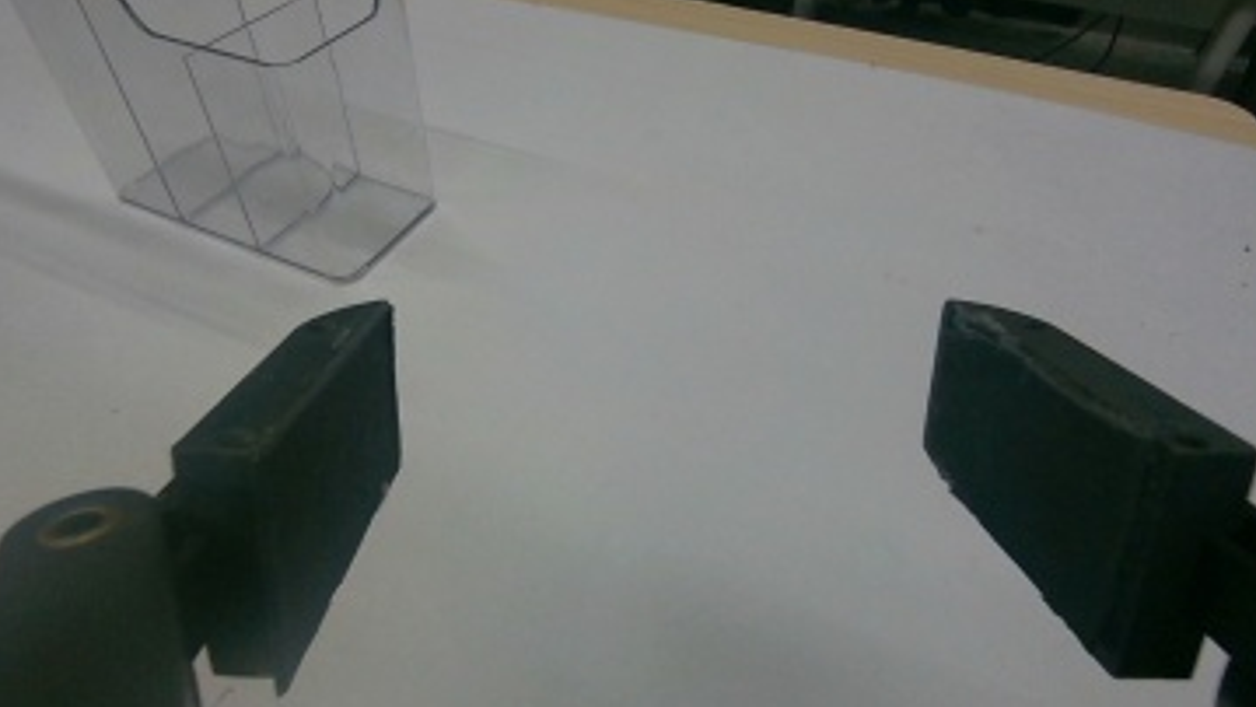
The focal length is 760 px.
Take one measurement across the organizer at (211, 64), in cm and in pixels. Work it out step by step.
Actual size ≈ 13.3 cm
Opposite edges: (42, 54), (421, 123)
Apparent size = sqrt((421 - 42)^2 + (123 - 54)^2) = 385 px
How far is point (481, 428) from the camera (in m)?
0.232
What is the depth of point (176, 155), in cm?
27.0
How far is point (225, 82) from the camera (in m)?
0.230
